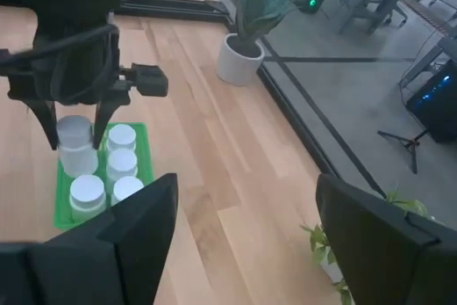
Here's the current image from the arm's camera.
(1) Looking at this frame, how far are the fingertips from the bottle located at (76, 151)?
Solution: 0.265m
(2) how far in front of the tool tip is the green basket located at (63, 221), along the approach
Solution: 0.191m
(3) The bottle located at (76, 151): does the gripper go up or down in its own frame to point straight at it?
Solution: down
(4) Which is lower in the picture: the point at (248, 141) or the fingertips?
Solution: the fingertips
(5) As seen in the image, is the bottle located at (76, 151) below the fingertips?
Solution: no
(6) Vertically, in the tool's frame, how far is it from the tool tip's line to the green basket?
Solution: down by 0.148m
